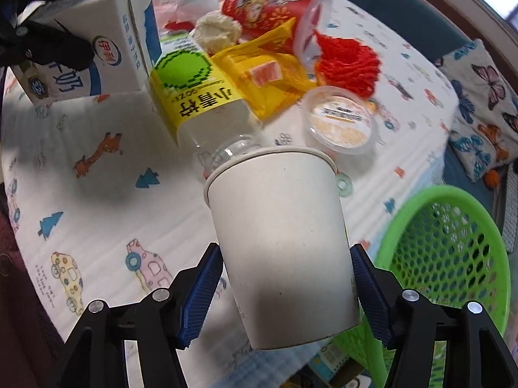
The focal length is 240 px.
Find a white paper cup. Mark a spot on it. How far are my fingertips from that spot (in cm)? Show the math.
Where the fingertips would meet: at (287, 252), depth ≈ 12.9 cm
White paper cup: at (273, 199), depth ≈ 9.6 cm
Ahead = object depth − fingertip depth = 9.6 − 12.9 = -3.3 cm
Right of the fingertips ≈ -0.6 cm
Down from the fingertips ≈ -3.1 cm
Distance = √(ahead² + right² + down²) = √((-3.3)² + (-0.6)² + (-3.1)²) = 4.6 cm
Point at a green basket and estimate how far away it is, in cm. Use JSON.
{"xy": [442, 247], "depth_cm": 31.2}
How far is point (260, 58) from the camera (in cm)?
19.3
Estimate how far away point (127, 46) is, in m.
0.080
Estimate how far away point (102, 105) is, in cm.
16.6
